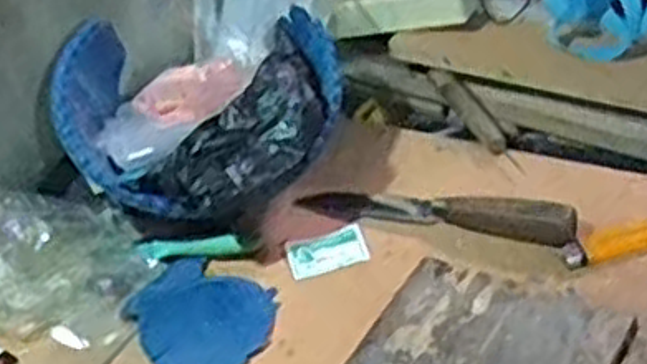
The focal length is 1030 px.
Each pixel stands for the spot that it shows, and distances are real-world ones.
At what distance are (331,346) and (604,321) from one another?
20.7cm

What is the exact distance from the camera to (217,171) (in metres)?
0.835

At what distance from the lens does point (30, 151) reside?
93.9 centimetres

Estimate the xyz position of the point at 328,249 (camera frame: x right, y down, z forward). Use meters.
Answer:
(0.004, 0.057, 0.875)

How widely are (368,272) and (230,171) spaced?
0.139 m

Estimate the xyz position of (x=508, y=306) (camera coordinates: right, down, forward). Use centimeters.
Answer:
(13.4, 9.0, 73.6)

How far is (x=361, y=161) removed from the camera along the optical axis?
3.108 ft

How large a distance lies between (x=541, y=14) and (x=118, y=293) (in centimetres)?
49.1

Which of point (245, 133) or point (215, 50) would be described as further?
point (215, 50)

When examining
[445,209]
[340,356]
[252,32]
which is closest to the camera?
[340,356]

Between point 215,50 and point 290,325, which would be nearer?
point 290,325

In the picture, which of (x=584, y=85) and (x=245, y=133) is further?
(x=584, y=85)

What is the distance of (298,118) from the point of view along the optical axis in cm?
85.1

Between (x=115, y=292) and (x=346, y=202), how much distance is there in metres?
0.212

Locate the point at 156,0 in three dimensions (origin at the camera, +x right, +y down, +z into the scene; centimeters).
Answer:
(-16.2, -17.6, 102.5)

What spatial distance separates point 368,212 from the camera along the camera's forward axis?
89.6 cm

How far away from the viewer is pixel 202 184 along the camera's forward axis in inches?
32.86

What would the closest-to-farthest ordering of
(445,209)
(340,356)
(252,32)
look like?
(340,356) < (445,209) < (252,32)

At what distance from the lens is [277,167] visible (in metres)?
0.840

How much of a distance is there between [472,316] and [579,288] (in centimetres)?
10.1

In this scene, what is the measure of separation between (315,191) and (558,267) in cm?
23.5

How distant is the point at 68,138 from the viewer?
2.897 feet

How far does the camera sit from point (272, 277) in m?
0.864
